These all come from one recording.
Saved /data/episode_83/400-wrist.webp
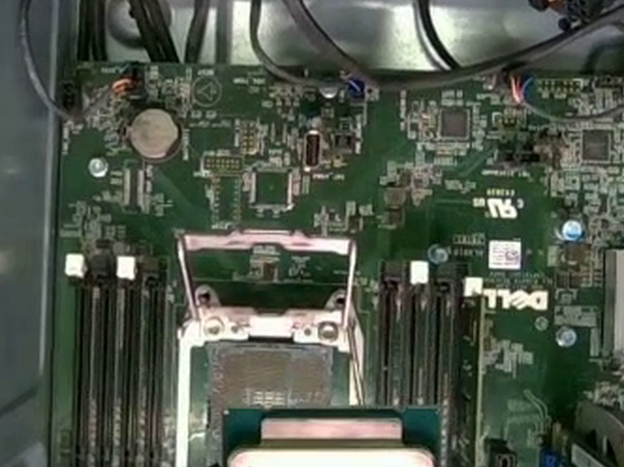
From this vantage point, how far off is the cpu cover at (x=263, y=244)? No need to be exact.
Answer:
Approximately 306mm
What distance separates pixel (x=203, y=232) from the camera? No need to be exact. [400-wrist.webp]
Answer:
Approximately 307mm
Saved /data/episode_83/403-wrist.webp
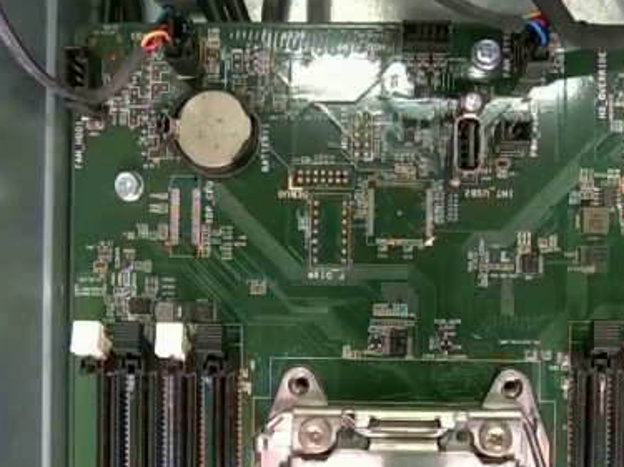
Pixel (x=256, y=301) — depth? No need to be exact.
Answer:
Approximately 177mm
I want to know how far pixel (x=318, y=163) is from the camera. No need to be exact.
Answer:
Approximately 179mm
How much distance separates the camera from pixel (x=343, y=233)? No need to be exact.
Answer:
Approximately 176mm
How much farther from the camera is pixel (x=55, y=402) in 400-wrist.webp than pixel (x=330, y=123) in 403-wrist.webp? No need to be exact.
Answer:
128mm
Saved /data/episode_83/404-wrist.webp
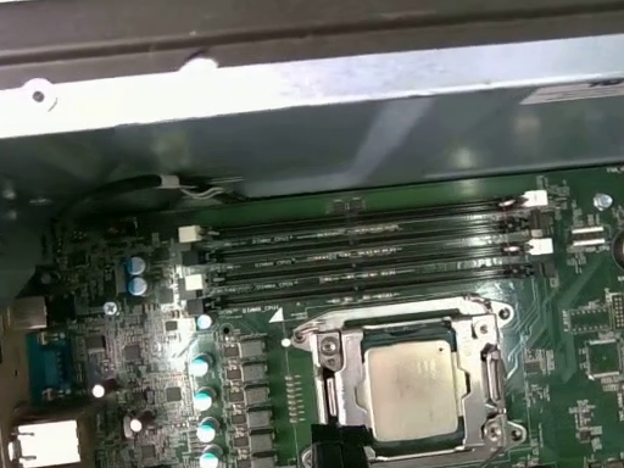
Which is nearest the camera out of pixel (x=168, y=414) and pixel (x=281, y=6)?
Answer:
Pixel (x=281, y=6)
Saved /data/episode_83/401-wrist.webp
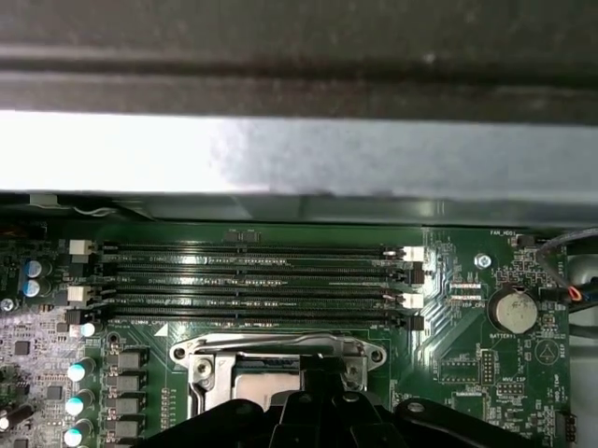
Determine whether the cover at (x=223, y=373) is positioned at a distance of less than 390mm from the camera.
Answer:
Yes
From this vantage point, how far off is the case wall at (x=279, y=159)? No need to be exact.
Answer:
Approximately 31mm
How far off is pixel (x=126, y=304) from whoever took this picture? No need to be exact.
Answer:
Approximately 175mm
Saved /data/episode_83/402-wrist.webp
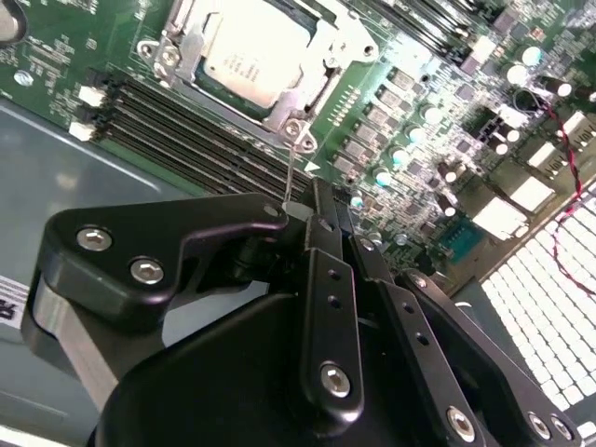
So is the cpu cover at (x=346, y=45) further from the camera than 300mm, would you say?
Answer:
No
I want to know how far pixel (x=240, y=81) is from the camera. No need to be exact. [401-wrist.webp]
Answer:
Approximately 31mm
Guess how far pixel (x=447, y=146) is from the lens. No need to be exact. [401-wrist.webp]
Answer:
Approximately 32mm
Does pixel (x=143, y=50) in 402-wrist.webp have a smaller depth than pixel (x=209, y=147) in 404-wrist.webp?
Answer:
No
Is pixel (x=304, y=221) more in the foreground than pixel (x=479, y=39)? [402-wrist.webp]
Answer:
Yes
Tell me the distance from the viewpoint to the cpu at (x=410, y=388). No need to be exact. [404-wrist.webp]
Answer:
Approximately 208mm
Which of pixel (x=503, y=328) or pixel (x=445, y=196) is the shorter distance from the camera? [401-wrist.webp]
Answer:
Pixel (x=445, y=196)
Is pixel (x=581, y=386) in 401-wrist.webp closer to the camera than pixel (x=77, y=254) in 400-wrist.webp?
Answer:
Yes
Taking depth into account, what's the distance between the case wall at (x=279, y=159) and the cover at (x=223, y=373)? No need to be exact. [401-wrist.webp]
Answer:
Approximately 159mm
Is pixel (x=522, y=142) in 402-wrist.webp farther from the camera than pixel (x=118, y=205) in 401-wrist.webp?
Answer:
Yes
